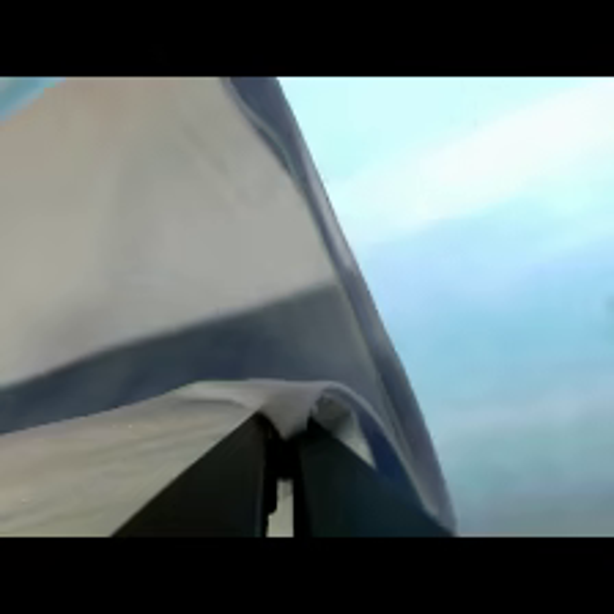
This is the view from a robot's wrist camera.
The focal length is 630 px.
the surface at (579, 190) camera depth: 178mm
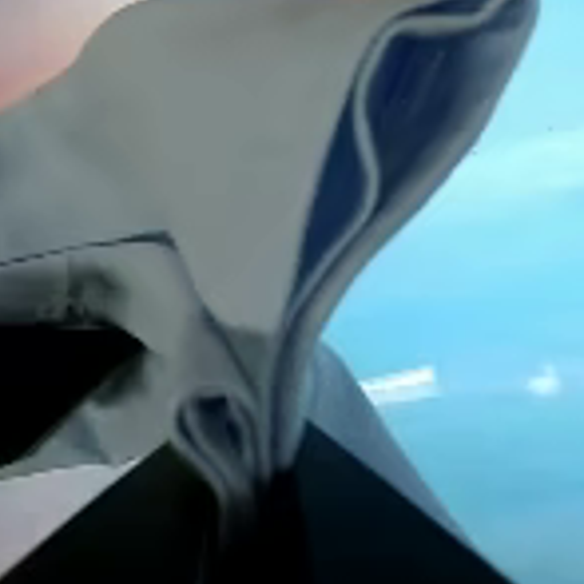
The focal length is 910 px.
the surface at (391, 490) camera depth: 127mm
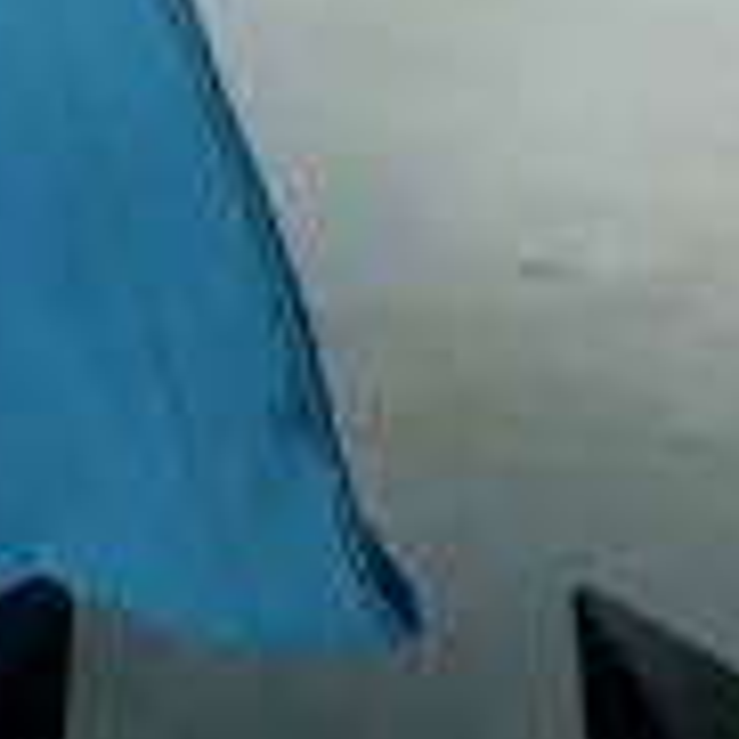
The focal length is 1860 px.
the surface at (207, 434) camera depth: 199mm
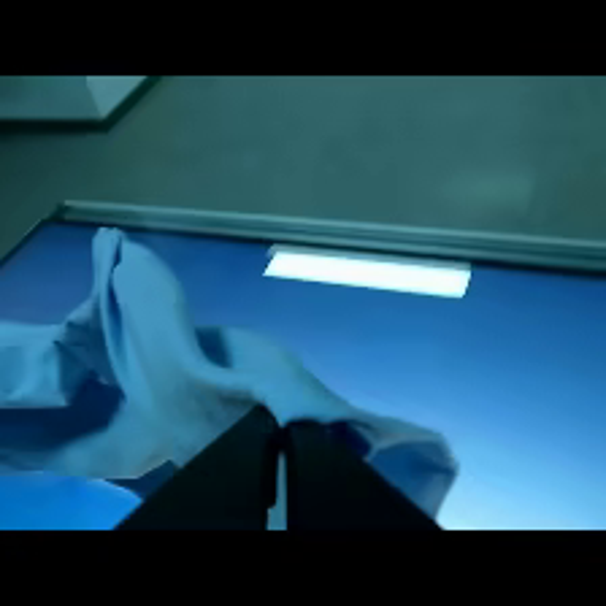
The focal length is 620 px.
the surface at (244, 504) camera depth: 110mm
